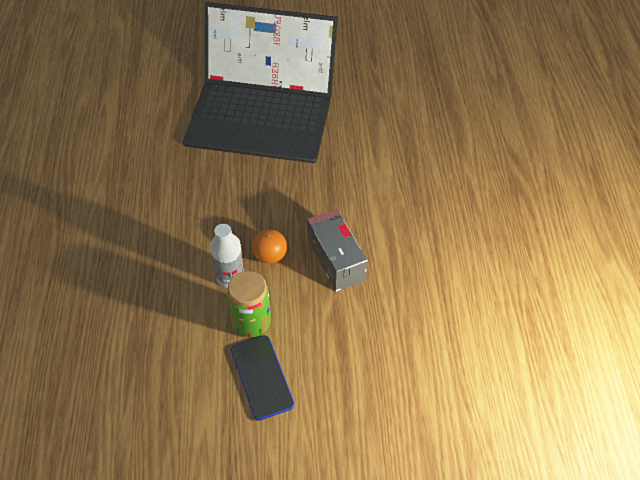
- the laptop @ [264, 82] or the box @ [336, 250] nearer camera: The box.
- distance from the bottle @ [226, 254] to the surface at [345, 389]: 0.33m.
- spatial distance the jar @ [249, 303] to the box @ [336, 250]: 0.22m.
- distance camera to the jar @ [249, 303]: 1.35m.
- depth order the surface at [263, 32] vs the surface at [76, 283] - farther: The surface at [263, 32].
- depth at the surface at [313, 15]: 1.71m.
